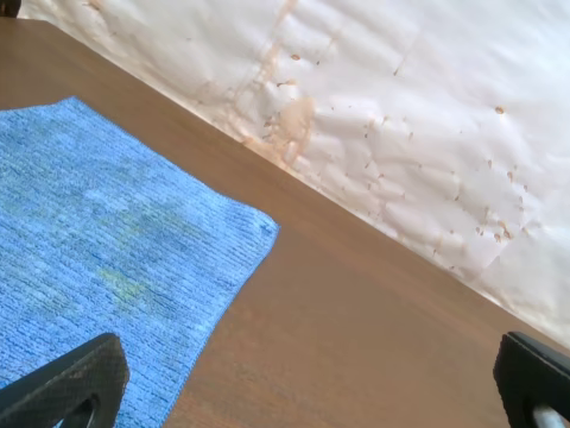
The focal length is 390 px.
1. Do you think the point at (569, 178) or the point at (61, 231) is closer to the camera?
the point at (61, 231)
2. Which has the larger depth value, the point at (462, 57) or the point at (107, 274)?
the point at (462, 57)
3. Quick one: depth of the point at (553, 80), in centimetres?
50.9 centimetres
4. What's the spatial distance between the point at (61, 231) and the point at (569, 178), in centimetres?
64.5 centimetres
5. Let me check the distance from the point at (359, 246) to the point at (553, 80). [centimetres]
35.2 centimetres
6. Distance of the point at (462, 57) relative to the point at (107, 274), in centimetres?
51.6 centimetres
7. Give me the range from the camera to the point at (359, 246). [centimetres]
55.1 centimetres
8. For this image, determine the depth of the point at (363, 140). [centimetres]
59.1 centimetres
